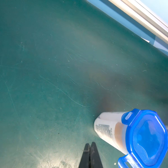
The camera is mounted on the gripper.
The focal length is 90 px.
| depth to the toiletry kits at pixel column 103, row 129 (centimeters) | 21 |
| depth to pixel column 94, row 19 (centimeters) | 33 |
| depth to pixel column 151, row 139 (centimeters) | 14 |
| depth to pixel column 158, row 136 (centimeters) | 14 |
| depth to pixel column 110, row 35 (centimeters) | 34 |
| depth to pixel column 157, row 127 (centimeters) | 14 |
